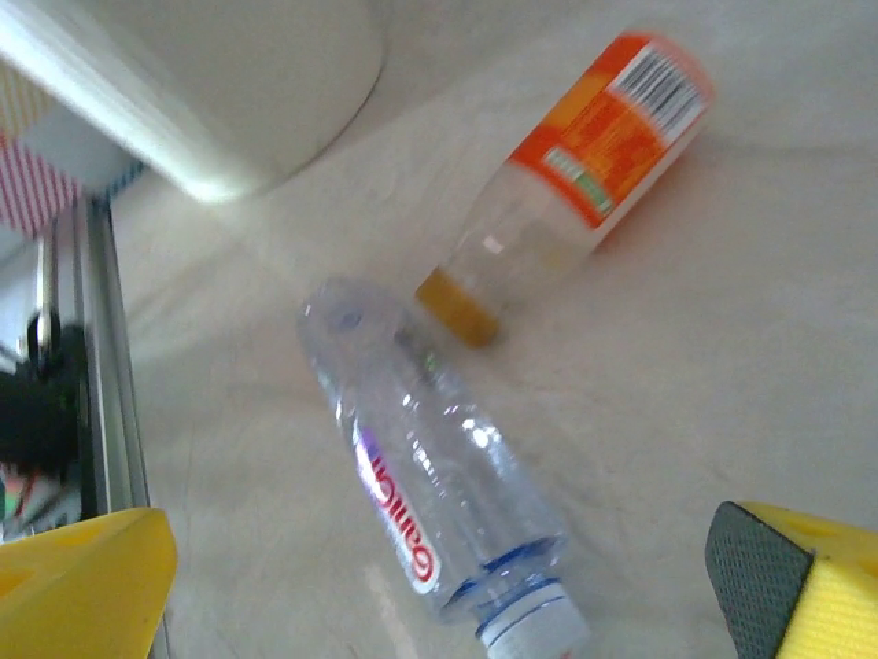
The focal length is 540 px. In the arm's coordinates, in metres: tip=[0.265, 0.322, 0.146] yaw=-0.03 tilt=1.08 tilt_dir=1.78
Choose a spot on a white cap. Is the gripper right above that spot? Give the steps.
White cap: pixel (535, 626)
Where the gripper would land: (570, 598)
Error right in the image: about -0.010 m
Error up in the image: about -0.008 m
Image right, in the arm's axes = (cos(yaw), sin(yaw)) = (cos(-0.03), sin(-0.03)) = (1.000, -0.030)
Image up, in the arm's axes = (-sin(yaw), cos(yaw)) = (0.030, 1.000)
Move = error right * image right + error up * image up = -0.010 * (1.000, -0.030) + (-0.008) * (0.030, 1.000) = (-0.010, -0.008) m
Target = tip + move = (0.265, 0.322) + (-0.010, -0.008) = (0.255, 0.314) m
Length of the move = sqrt((-0.010)^2 + (-0.008)^2) = 0.013 m
Lined up (within 0.02 m)? 0.013 < 0.02, so yes
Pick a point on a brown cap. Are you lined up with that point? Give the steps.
Brown cap: pixel (458, 308)
Where the gripper would land: (570, 598)
Error right in the image: about -0.029 m
Error up in the image: about 0.114 m
Image right, in the arm's axes = (cos(yaw), sin(yaw)) = (cos(-0.03), sin(-0.03)) = (1.000, -0.030)
Image up, in the arm's axes = (-sin(yaw), cos(yaw)) = (0.030, 1.000)
Move = error right * image right + error up * image up = -0.029 * (1.000, -0.030) + 0.114 * (0.030, 1.000) = (-0.026, 0.115) m
Target = tip + move = (0.265, 0.322) + (-0.026, 0.115) = (0.239, 0.437) m
Length of the move = sqrt((-0.026)^2 + 0.115^2) = 0.118 m
Lined up (within 0.02 m)? 0.118 >= 0.02, so no
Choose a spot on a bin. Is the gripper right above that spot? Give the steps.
Bin: pixel (247, 83)
Where the gripper would land: (570, 598)
Error right in the image: about -0.156 m
Error up in the image: about 0.308 m
Image right, in the arm's axes = (cos(yaw), sin(yaw)) = (cos(-0.03), sin(-0.03)) = (1.000, -0.030)
Image up, in the arm's axes = (-sin(yaw), cos(yaw)) = (0.030, 1.000)
Move = error right * image right + error up * image up = -0.156 * (1.000, -0.030) + 0.308 * (0.030, 1.000) = (-0.147, 0.313) m
Target = tip + move = (0.265, 0.322) + (-0.147, 0.313) = (0.118, 0.635) m
Length of the move = sqrt((-0.147)^2 + 0.313^2) = 0.346 m
Lined up (within 0.02 m)? 0.346 >= 0.02, so no
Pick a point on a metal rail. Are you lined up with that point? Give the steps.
Metal rail: pixel (103, 343)
Where the gripper would land: (570, 598)
Error right in the image: about -0.352 m
Error up in the image: about 0.205 m
Image right, in the arm's axes = (cos(yaw), sin(yaw)) = (cos(-0.03), sin(-0.03)) = (1.000, -0.030)
Image up, in the arm's axes = (-sin(yaw), cos(yaw)) = (0.030, 1.000)
Move = error right * image right + error up * image up = -0.352 * (1.000, -0.030) + 0.205 * (0.030, 1.000) = (-0.346, 0.216) m
Target = tip + move = (0.265, 0.322) + (-0.346, 0.216) = (-0.081, 0.538) m
Length of the move = sqrt((-0.346)^2 + 0.216^2) = 0.408 m
Lined up (within 0.02 m)? 0.408 >= 0.02, so no
